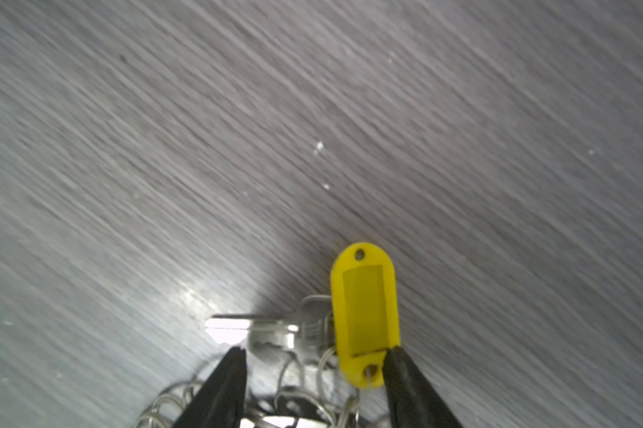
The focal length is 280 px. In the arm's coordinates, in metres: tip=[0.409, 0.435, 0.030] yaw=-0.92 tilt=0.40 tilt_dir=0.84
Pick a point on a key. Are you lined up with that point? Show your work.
Key: at (300, 332)
Spot straight below the gripper: (316, 344)
Error right in the image ≈ -0.006 m
Error up in the image ≈ 0.004 m
Image right, in the arm's axes = (cos(yaw), sin(yaw)) = (cos(-0.92), sin(-0.92)) = (0.606, -0.796)
Image up, in the arm's axes = (-sin(yaw), cos(yaw)) = (0.796, 0.606)
Move = error right × image right + error up × image up = -0.006 × (0.606, -0.796) + 0.004 × (0.796, 0.606) = (0.000, 0.007) m
New position = tip + move = (0.409, 0.435) + (0.000, 0.007) = (0.409, 0.442) m
Length of the move = √(0.000² + 0.007²) = 0.007 m
Lined up (within 0.02 m)? 0.007 < 0.02, so yes
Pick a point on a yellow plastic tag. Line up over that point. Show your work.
Yellow plastic tag: at (363, 273)
Spot straight below the gripper: (316, 344)
Error right in the image ≈ 0.016 m
Error up in the image ≈ 0.026 m
Image right, in the arm's axes = (cos(yaw), sin(yaw)) = (cos(-0.92), sin(-0.92)) = (0.606, -0.796)
Image up, in the arm's axes = (-sin(yaw), cos(yaw)) = (0.796, 0.606)
Move = error right × image right + error up × image up = 0.016 × (0.606, -0.796) + 0.026 × (0.796, 0.606) = (0.030, 0.003) m
New position = tip + move = (0.409, 0.435) + (0.030, 0.003) = (0.439, 0.438) m
Length of the move = √(0.030² + 0.003²) = 0.030 m
Lined up to begin with (within 0.02 m)? 0.030 ≥ 0.02, so no
